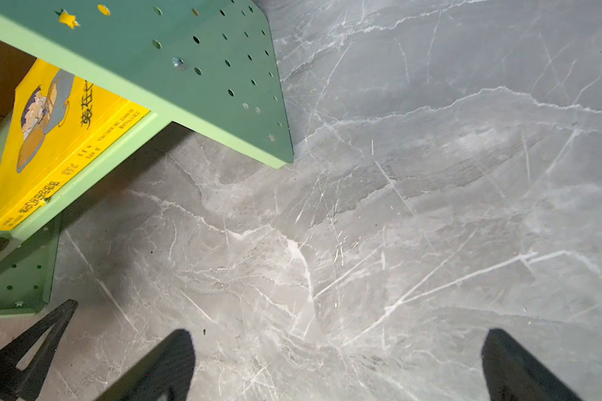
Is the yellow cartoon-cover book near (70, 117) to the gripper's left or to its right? Left
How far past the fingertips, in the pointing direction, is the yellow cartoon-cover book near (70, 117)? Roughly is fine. 6 inches
